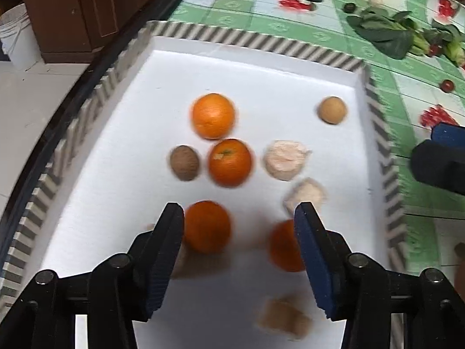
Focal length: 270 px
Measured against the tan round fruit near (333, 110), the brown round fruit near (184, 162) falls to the left in the image.
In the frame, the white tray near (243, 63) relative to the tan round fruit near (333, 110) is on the left.
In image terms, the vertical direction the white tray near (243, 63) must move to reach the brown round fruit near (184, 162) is down.
